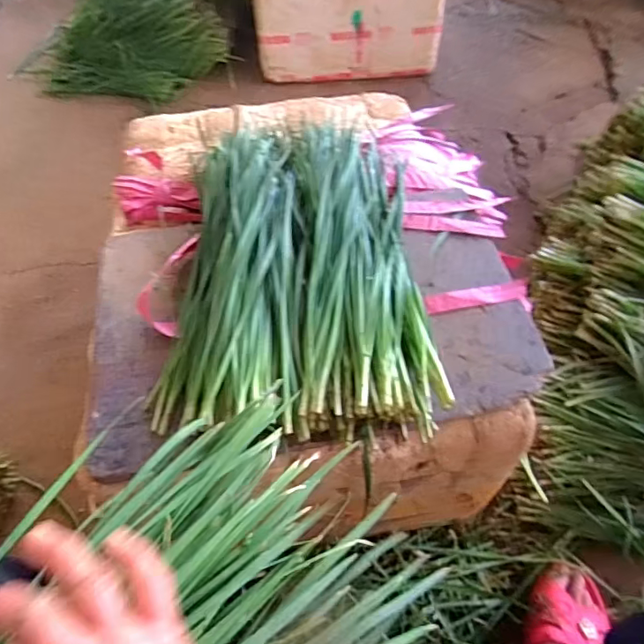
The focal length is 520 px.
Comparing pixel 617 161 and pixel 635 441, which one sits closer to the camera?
pixel 635 441

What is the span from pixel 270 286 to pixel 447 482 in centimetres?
28.2

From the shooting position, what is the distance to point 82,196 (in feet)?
3.510

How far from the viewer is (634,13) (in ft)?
4.466

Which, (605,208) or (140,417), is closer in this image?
(140,417)

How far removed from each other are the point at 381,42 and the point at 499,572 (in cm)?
111.9

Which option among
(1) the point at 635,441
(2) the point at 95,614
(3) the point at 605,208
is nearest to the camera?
(2) the point at 95,614

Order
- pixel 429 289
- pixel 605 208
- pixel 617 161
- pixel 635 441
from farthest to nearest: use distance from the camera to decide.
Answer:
pixel 617 161 > pixel 605 208 > pixel 635 441 > pixel 429 289

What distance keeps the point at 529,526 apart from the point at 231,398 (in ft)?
1.583

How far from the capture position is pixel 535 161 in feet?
3.631

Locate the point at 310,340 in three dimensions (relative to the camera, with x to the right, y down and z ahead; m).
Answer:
(-0.010, 0.016, 0.447)

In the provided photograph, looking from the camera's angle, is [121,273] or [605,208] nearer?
[121,273]

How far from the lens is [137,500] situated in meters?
0.328

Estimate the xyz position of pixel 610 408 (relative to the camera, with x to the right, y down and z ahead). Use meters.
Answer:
(0.357, 0.106, 0.637)

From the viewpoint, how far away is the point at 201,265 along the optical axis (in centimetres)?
53.7

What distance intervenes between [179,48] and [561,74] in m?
0.950

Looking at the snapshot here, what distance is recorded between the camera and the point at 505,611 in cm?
62.2

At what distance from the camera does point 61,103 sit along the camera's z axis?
4.120 ft

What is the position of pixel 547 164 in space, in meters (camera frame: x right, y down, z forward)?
(0.476, -0.333, 1.090)

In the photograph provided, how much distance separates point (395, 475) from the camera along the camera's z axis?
1.661 ft

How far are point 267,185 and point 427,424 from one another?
309 mm

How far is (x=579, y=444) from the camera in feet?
2.094

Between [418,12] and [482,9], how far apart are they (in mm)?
386
